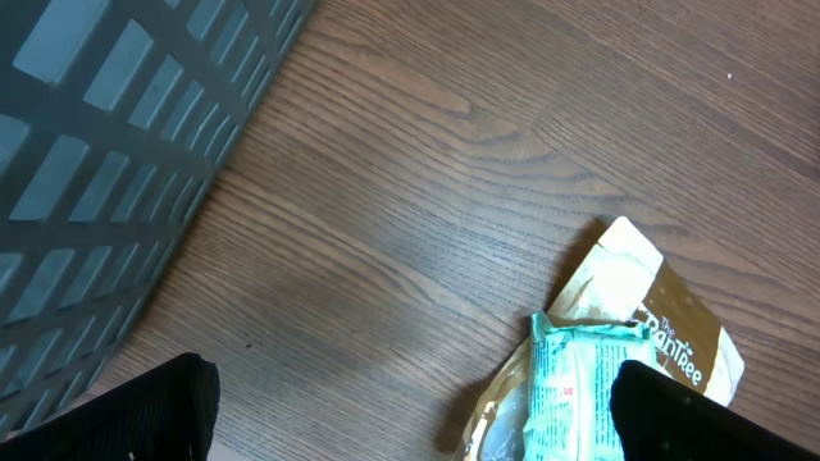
The packet at 624,288 lies roughly 22 cm from the fingertips.
